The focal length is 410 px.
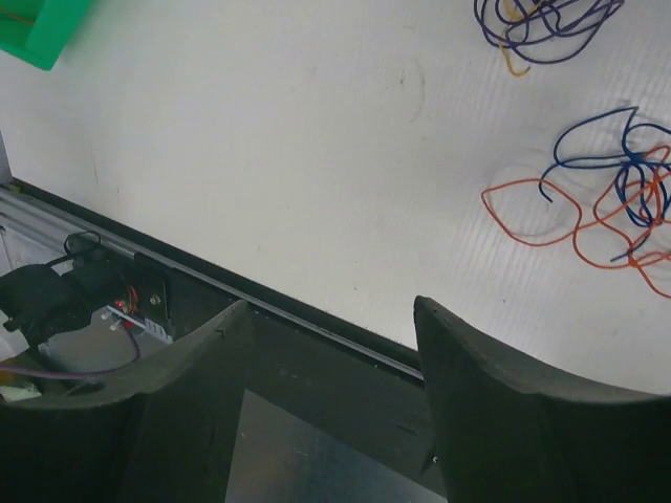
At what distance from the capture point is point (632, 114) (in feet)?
0.825

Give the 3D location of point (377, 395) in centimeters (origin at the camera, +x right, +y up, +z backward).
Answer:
(4.4, -14.7, -43.3)

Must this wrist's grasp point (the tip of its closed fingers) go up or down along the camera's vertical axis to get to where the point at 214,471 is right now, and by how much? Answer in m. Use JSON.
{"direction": "down", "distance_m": 0.037}

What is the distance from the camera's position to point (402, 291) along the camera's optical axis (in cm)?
37.7

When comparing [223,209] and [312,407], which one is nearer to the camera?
[223,209]

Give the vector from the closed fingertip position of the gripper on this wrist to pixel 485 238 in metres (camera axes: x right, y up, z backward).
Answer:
(0.119, 0.032, -0.173)

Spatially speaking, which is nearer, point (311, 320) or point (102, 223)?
point (311, 320)

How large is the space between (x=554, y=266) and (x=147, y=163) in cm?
43.6

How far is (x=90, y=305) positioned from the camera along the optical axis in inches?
20.20

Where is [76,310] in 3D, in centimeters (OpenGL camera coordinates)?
(-31.0, -6.4, -48.2)

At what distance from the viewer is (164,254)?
1.714ft

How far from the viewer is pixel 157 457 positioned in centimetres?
7.1

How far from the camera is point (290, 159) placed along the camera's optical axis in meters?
0.380

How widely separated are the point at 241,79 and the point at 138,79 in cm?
14.0

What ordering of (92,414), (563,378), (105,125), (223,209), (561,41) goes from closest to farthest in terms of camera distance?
(92,414) < (563,378) < (561,41) < (223,209) < (105,125)

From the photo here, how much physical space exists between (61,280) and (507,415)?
0.559 m

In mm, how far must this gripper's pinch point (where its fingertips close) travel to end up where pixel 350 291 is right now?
256

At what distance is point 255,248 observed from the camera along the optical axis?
44.4cm

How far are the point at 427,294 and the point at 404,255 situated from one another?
0.137ft

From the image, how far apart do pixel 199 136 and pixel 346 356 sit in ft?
0.908

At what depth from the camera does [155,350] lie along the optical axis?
0.614 m

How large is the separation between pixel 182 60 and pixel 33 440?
42.4cm

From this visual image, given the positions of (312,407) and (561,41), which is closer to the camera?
(561,41)

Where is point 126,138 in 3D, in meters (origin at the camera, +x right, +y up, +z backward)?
(-0.246, 0.138, -0.475)

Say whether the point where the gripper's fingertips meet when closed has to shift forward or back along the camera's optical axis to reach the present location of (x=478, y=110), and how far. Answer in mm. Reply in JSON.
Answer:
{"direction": "forward", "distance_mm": 142}

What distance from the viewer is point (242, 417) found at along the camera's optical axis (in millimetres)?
567

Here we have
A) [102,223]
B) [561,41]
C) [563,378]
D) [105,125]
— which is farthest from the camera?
[102,223]
